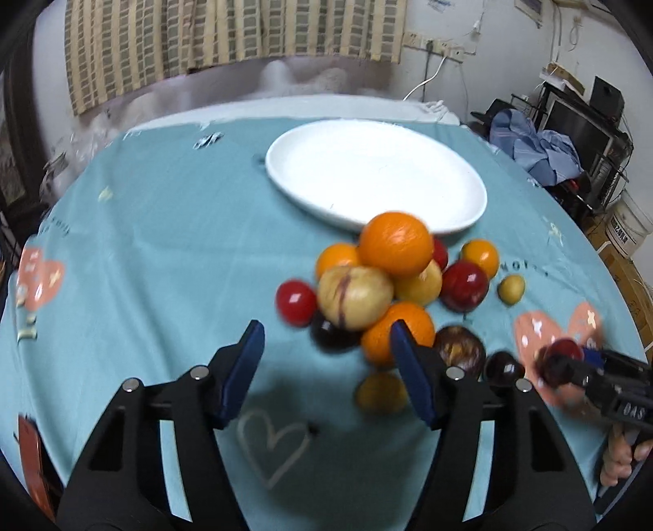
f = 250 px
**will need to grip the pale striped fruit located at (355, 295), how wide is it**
It's about 3.9 cm across.

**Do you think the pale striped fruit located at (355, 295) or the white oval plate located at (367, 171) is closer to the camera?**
Should be the pale striped fruit.

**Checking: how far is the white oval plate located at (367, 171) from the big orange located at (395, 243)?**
Around 18.8 cm.

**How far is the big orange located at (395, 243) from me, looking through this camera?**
Maybe 13.3 cm.

